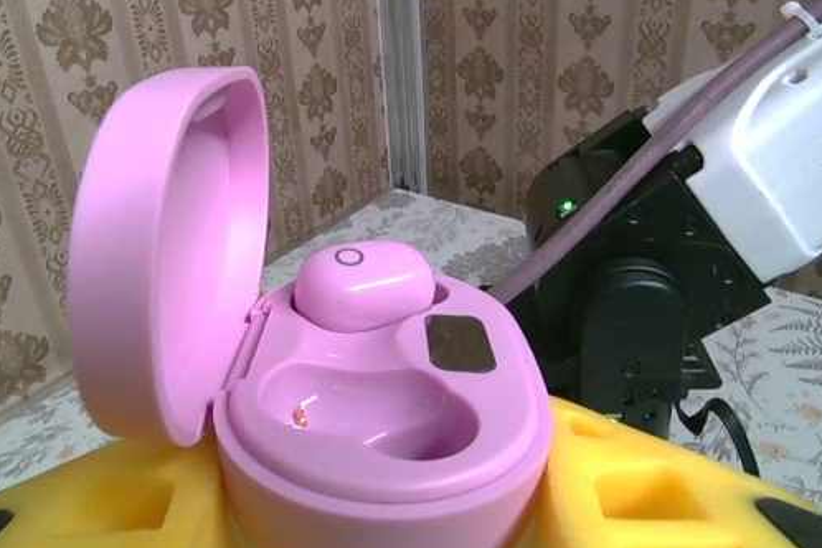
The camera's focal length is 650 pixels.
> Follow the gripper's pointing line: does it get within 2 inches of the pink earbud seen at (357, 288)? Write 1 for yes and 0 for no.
1
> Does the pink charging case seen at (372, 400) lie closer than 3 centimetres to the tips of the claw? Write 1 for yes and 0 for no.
1
